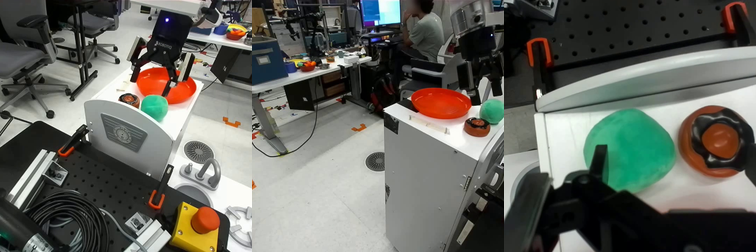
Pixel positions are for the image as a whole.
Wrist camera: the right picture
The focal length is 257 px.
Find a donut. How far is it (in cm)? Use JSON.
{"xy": [719, 140], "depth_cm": 20.2}
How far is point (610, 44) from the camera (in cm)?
34.8
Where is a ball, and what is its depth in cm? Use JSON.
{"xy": [636, 150], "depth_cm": 16.9}
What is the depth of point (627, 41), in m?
0.348
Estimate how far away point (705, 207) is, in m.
0.219
